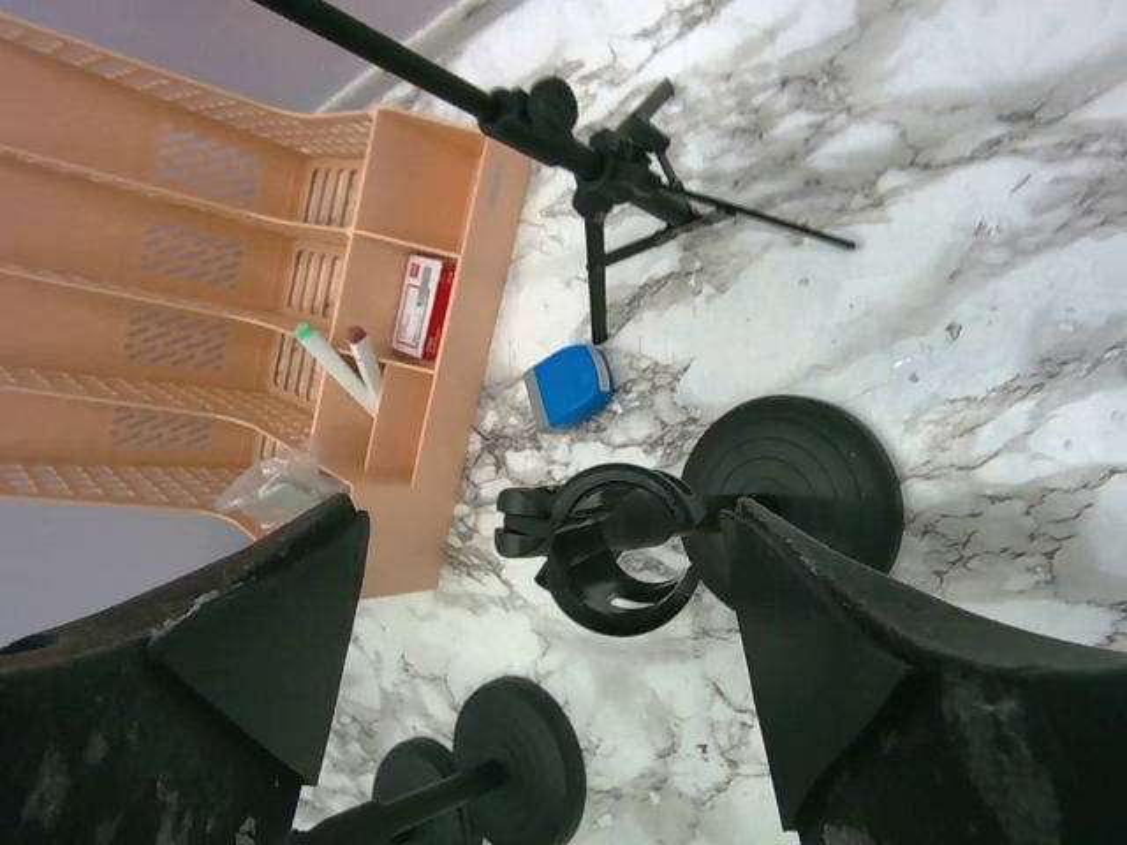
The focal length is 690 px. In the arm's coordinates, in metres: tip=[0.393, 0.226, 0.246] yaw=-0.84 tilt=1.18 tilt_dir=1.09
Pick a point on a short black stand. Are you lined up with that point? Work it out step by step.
Short black stand: pixel (534, 122)
Spot straight below the gripper: (643, 522)
Gap right in the image ~ -0.062 m
Gap up in the image ~ 0.154 m
Image right, in the arm's axes = (cos(yaw), sin(yaw)) = (cos(-0.84), sin(-0.84)) = (0.667, -0.745)
Image up, in the arm's axes = (-sin(yaw), cos(yaw)) = (0.745, 0.667)
Move = gap right * image right + gap up * image up = -0.062 * (0.667, -0.745) + 0.154 * (0.745, 0.667) = (0.073, 0.149) m
Target = tip + move = (0.393, 0.226) + (0.073, 0.149) = (0.466, 0.375) m
Length of the move = sqrt(0.073**2 + 0.149**2) = 0.166 m
Lined up (within 0.02 m)? 0.166 >= 0.02, so no
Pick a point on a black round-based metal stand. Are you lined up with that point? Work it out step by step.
Black round-based metal stand: pixel (800, 456)
Spot straight below the gripper: (643, 522)
Gap right in the image ~ -0.027 m, after correcting for the viewing angle (in raw pixels, the point is right of the landing spot)
Gap up in the image ~ 0.035 m
Image right, in the arm's axes = (cos(yaw), sin(yaw)) = (cos(-0.84), sin(-0.84)) = (0.667, -0.745)
Image up, in the arm's axes = (-sin(yaw), cos(yaw)) = (0.745, 0.667)
Move = gap right * image right + gap up * image up = -0.027 * (0.667, -0.745) + 0.035 * (0.745, 0.667) = (0.008, 0.043) m
Target = tip + move = (0.393, 0.226) + (0.008, 0.043) = (0.401, 0.269) m
Length of the move = sqrt(0.008**2 + 0.043**2) = 0.044 m
Lined up (within 0.02 m)? 0.044 >= 0.02, so no
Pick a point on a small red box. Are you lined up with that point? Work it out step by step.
Small red box: pixel (428, 282)
Spot straight below the gripper: (643, 522)
Gap right in the image ~ -0.269 m
Gap up in the image ~ 0.178 m
Image right, in the arm's axes = (cos(yaw), sin(yaw)) = (cos(-0.84), sin(-0.84)) = (0.667, -0.745)
Image up, in the arm's axes = (-sin(yaw), cos(yaw)) = (0.745, 0.667)
Move = gap right * image right + gap up * image up = -0.269 * (0.667, -0.745) + 0.178 * (0.745, 0.667) = (-0.047, 0.319) m
Target = tip + move = (0.393, 0.226) + (-0.047, 0.319) = (0.346, 0.545) m
Length of the move = sqrt((-0.047)**2 + 0.319**2) = 0.322 m
Lined up (within 0.02 m)? 0.322 >= 0.02, so no
